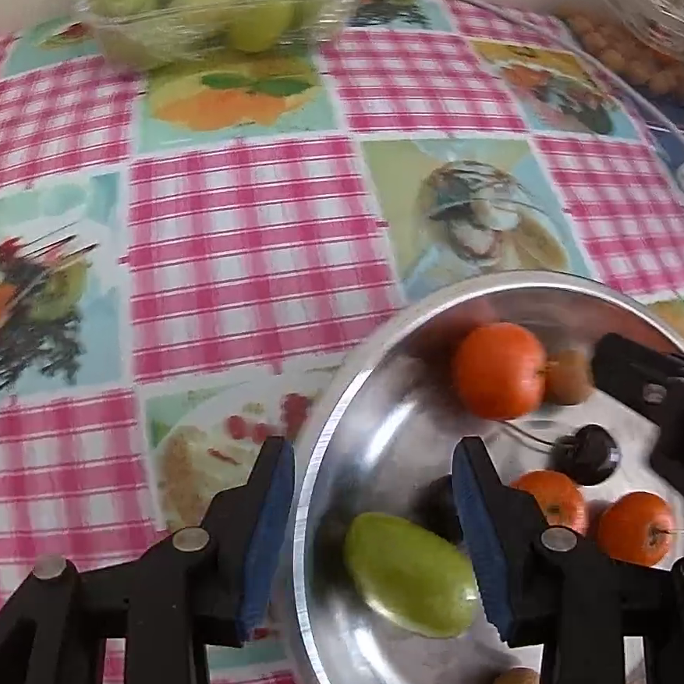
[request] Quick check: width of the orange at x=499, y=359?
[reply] roughly 1.5 inches
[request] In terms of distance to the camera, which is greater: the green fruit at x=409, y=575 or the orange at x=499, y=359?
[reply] The orange, by depth.
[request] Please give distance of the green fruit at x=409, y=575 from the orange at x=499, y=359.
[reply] Best guess: 3.5 inches.
